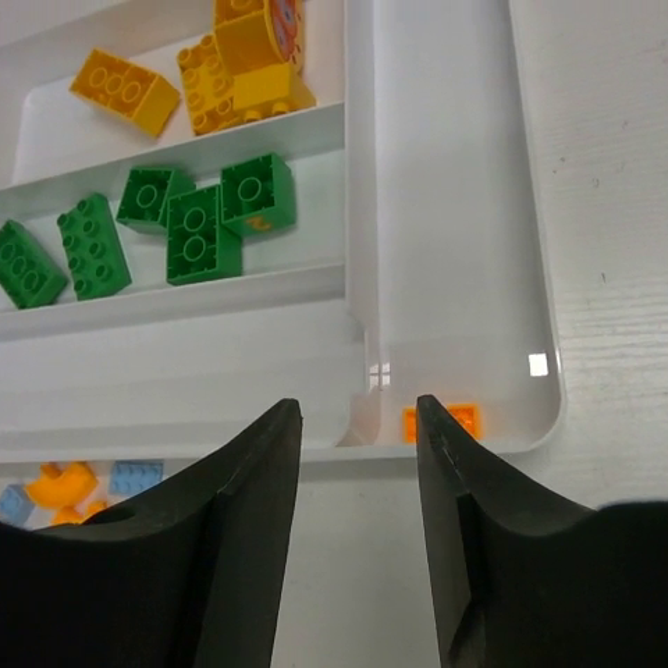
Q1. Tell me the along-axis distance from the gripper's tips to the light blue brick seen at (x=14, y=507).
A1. The light blue brick seen at (x=14, y=507): 3.9cm.

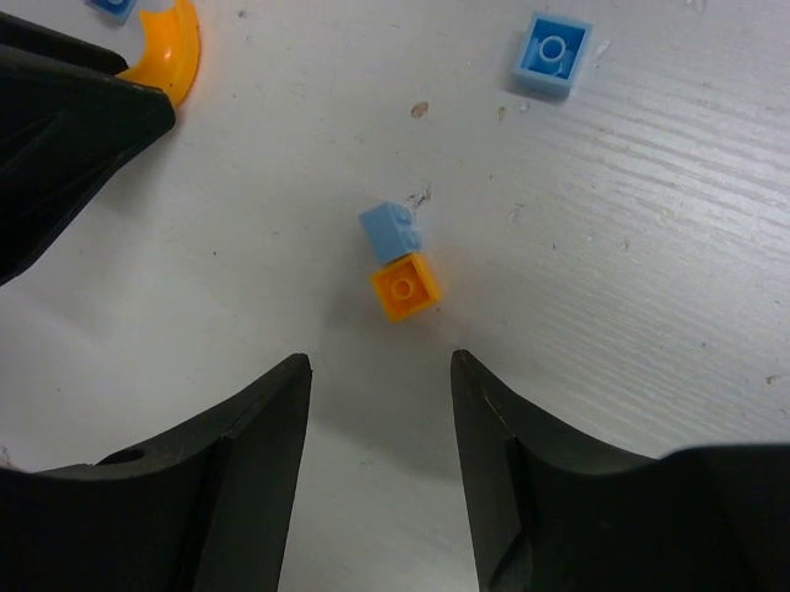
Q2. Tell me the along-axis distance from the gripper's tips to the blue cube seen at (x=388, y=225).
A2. The blue cube seen at (x=388, y=225): 2.4cm.

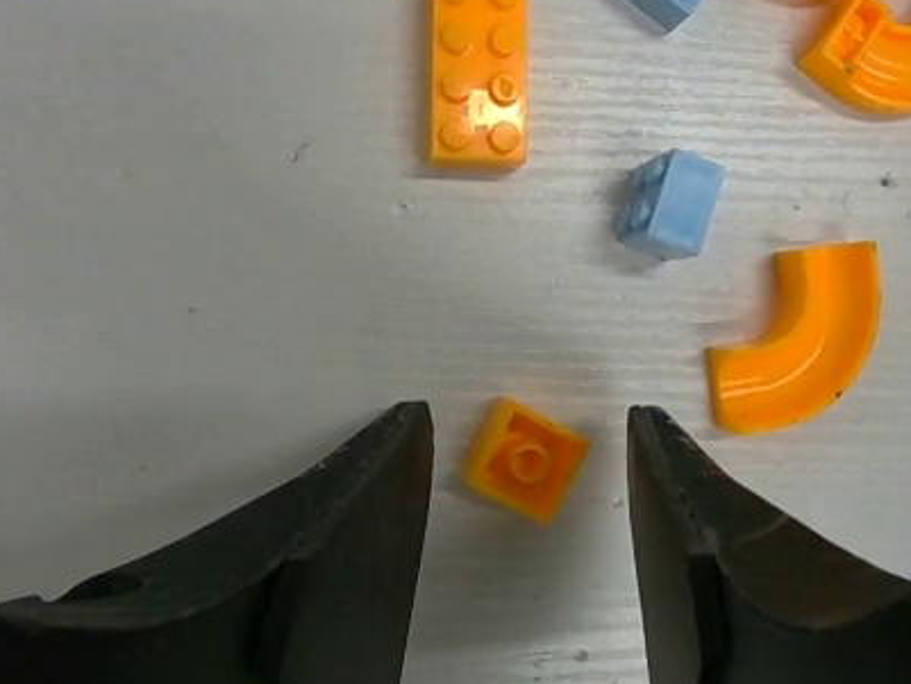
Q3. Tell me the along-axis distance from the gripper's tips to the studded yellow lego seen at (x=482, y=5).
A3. The studded yellow lego seen at (x=482, y=5): 5.0cm.

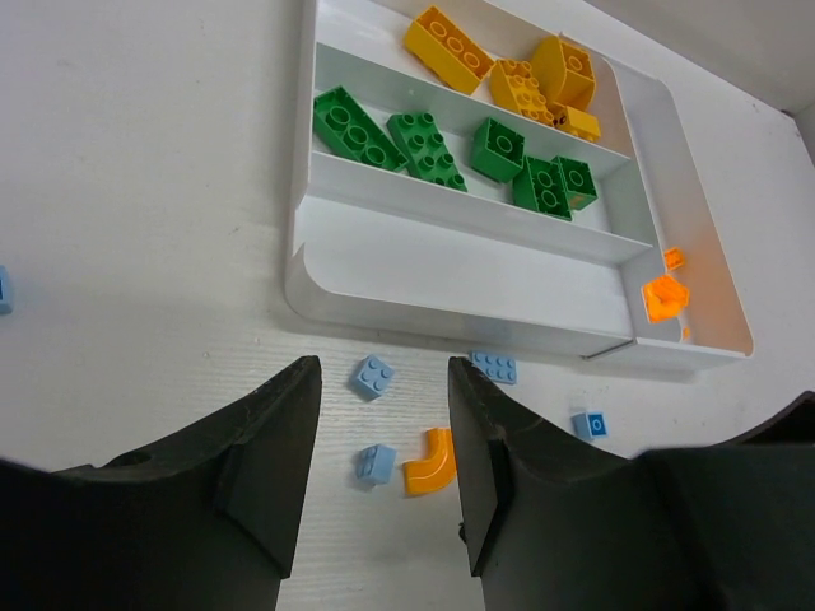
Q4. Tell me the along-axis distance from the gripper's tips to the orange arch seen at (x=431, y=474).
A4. The orange arch seen at (x=431, y=474): 1.3cm.

